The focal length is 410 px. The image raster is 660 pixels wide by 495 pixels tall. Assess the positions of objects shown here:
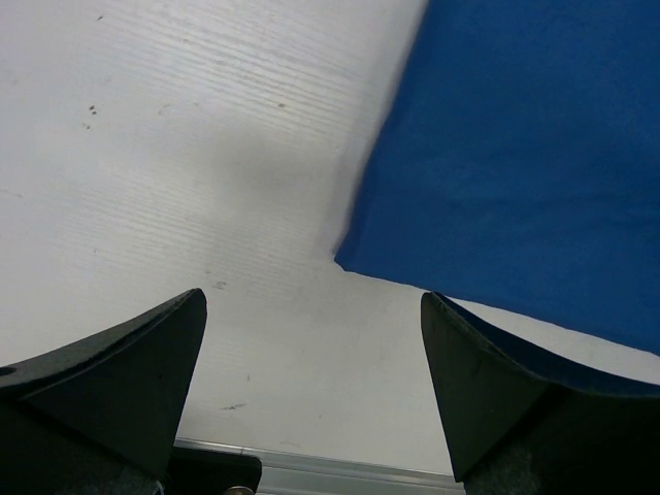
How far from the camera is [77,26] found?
0.23 m

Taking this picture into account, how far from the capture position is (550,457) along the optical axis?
6.4 centimetres

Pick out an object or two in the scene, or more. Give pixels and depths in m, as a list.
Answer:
- blue cloth wrap (516, 155): 0.276 m
- white table (155, 155): 0.255 m

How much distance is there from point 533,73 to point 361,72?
11.0cm

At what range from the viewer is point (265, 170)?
0.27 m

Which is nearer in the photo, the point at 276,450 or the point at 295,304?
the point at 295,304

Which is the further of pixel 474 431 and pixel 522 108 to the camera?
pixel 522 108

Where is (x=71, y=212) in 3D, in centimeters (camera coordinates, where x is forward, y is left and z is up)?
(25.8, 16.5, 2.5)

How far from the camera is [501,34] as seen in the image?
24.6 cm

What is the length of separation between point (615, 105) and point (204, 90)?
268mm

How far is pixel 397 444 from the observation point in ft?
1.19

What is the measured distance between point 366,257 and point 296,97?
0.12 metres

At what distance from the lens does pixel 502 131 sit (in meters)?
0.27

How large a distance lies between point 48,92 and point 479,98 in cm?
26.2

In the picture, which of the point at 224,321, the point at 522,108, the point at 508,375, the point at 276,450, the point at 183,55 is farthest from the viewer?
the point at 276,450

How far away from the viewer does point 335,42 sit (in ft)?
0.82

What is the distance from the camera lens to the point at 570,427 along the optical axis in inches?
2.26

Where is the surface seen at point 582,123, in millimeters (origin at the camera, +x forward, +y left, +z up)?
(270, -171, 87)
